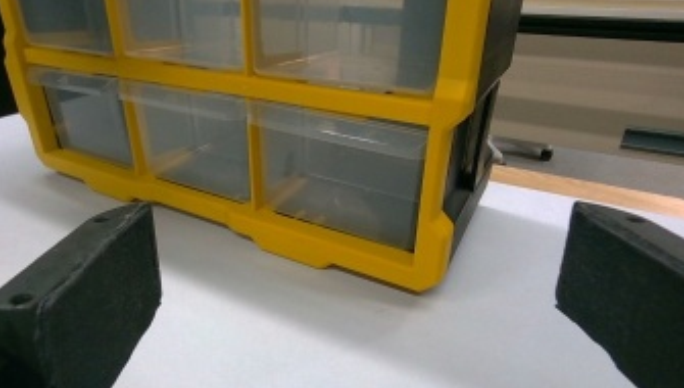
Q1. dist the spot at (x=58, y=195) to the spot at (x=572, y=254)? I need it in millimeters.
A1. 414

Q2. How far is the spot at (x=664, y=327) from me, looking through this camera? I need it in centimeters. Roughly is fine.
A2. 7

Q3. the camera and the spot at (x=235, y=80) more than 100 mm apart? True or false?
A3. true

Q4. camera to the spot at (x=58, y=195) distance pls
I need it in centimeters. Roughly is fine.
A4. 38

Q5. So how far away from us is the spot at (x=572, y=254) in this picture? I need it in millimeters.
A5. 91

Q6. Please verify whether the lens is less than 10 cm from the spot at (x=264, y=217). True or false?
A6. false

